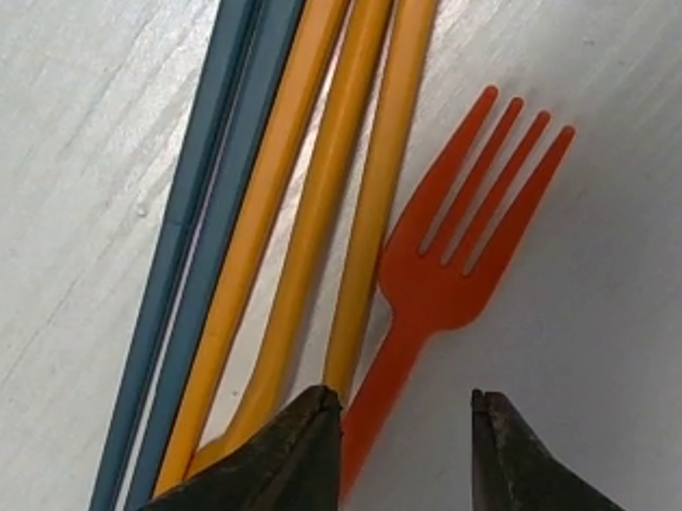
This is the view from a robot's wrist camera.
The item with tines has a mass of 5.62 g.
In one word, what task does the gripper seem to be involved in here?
Grasping
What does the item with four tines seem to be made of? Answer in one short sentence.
It seems to be made of plastic.
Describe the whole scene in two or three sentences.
A red-orange fork lies on a pale, scuffed surface beside a row of long, thin items, two blue-grey and three orange-yellow. Two dark gripper fingers reach in from the bottom edge of the view.
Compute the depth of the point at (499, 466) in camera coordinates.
Maybe 10.2 cm.
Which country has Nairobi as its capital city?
Kenya
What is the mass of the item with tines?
5.62 g
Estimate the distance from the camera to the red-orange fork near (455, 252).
The red-orange fork near (455, 252) sits about 16.4 cm away.
